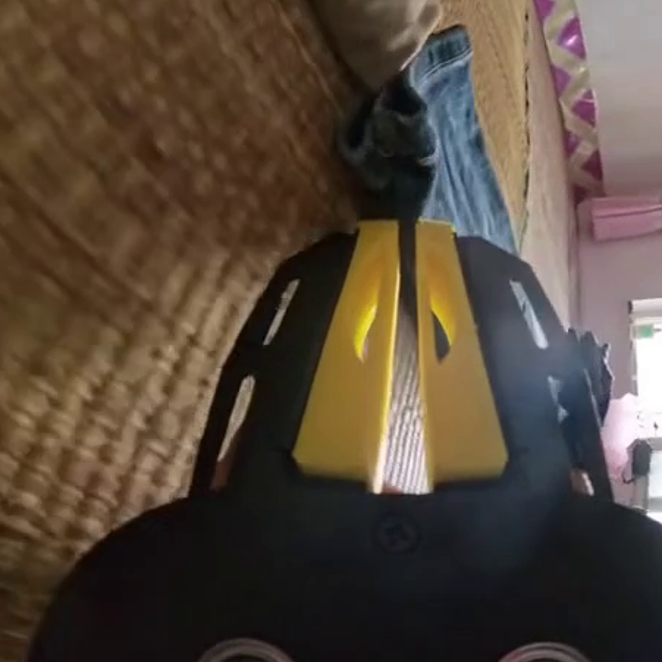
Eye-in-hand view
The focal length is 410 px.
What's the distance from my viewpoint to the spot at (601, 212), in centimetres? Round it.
286 centimetres
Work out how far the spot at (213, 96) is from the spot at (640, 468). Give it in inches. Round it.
130 inches
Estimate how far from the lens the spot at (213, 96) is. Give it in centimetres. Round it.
16 centimetres
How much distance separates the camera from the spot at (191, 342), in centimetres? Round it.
17 centimetres
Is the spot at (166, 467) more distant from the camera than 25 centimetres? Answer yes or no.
no
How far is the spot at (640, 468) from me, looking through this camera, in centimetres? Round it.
237 centimetres
